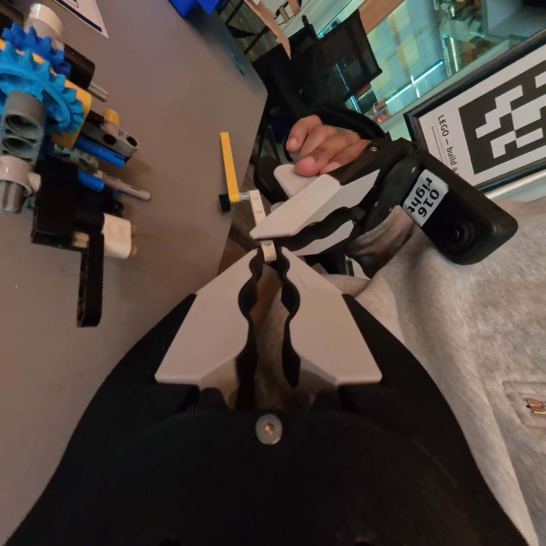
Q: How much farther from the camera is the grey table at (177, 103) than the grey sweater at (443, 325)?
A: 3.3 cm.
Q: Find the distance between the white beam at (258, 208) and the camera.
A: 16.7 cm.
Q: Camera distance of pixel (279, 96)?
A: 175.0 cm.
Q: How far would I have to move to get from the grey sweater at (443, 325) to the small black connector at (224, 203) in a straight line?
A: 19.1 cm.
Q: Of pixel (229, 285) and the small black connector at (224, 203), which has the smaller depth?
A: Pixel (229, 285).
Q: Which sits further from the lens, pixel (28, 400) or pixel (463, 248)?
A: Pixel (463, 248).
